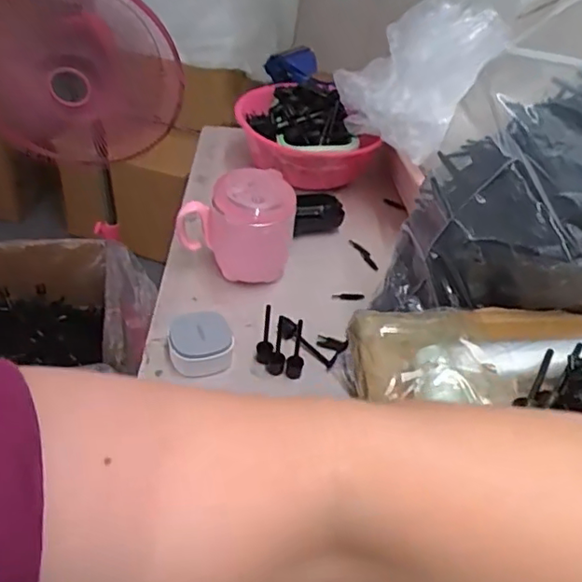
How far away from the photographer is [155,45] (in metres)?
0.910

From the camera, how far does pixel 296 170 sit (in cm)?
69.9

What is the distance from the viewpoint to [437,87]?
60.5 cm

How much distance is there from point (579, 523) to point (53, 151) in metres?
1.090

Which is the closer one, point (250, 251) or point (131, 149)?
point (250, 251)

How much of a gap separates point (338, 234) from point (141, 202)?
3.329 feet

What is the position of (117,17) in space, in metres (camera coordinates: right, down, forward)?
(-0.254, -0.401, 0.888)

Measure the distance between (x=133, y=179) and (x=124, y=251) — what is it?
491mm

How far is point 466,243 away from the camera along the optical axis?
0.399m

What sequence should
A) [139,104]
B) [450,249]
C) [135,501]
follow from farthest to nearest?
1. [139,104]
2. [450,249]
3. [135,501]

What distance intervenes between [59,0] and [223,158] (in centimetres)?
35.4

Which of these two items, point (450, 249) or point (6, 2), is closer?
point (450, 249)

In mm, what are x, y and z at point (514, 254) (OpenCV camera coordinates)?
(144, -24, 391)

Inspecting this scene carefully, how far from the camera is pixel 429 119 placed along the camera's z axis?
61.3cm

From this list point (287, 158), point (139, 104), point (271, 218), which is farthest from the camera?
point (139, 104)

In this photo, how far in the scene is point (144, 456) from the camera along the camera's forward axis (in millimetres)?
164

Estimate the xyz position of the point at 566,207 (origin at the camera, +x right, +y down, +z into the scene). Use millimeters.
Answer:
(167, -51, 369)

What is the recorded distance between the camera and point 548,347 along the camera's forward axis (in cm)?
34.7

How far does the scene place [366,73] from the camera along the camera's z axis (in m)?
0.719

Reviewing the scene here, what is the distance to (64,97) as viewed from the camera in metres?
0.961

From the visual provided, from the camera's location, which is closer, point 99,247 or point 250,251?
point 250,251

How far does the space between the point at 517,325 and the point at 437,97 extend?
306mm

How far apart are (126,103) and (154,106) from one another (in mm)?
56
